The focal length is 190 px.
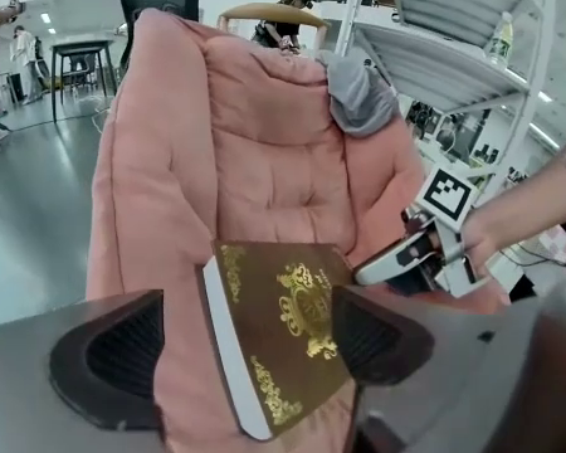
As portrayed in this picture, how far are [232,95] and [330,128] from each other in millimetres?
255

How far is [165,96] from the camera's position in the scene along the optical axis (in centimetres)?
17.5

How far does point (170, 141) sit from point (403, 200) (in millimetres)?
496

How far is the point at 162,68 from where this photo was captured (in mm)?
167

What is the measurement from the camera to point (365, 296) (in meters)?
0.08

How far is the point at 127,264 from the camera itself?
0.422 ft

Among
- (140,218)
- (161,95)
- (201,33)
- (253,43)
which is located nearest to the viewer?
(140,218)

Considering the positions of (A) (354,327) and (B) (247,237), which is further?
(B) (247,237)

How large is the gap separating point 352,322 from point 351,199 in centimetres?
44.8

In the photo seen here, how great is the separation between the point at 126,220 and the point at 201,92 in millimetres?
238

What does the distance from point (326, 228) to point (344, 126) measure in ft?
0.82

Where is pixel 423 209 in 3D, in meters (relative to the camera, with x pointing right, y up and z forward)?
(0.206, 0.018, 0.254)

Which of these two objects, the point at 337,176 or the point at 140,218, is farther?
the point at 337,176

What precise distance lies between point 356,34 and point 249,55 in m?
0.49

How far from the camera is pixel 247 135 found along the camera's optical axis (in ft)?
1.10

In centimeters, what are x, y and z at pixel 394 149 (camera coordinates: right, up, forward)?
(27.9, 17.8, 41.9)

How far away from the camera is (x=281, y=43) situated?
1596mm

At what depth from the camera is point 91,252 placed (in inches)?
4.58

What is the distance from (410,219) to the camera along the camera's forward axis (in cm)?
26.4

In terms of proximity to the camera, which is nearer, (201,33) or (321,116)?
(201,33)

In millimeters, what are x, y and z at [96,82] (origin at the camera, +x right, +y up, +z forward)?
(-3453, 2623, 1849)

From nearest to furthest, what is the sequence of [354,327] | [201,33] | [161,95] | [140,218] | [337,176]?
[354,327]
[140,218]
[161,95]
[201,33]
[337,176]

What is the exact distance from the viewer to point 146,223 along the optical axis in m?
0.15
